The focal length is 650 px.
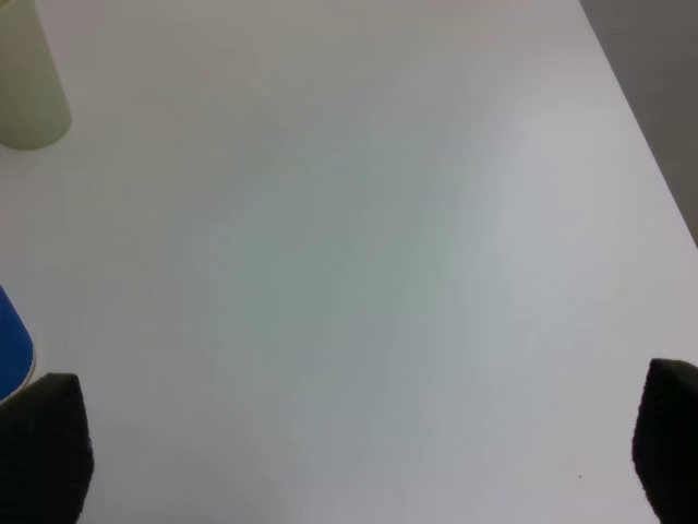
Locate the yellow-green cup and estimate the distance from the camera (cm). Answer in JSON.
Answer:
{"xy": [27, 76], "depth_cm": 39.9}

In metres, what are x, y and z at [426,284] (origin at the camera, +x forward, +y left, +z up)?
(0.385, -0.047, -0.011)

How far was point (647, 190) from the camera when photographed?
432 millimetres

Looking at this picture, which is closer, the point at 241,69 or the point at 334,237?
the point at 334,237

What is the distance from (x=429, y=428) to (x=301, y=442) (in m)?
0.064

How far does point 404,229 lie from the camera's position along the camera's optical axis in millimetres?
410

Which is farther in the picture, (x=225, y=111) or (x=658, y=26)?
(x=658, y=26)

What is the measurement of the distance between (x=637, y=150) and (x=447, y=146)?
0.130 m

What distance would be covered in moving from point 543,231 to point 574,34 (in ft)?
0.719

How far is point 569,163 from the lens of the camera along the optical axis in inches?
17.62

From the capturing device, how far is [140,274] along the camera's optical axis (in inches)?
15.22

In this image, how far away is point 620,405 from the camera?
0.339 m

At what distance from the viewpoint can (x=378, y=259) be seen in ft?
1.298

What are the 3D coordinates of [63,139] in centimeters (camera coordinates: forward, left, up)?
(45.6, 19.4, 8.7)

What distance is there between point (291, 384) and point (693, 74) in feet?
2.293

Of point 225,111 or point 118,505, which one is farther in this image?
point 225,111

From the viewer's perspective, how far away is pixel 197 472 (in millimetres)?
316

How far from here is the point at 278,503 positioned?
307mm
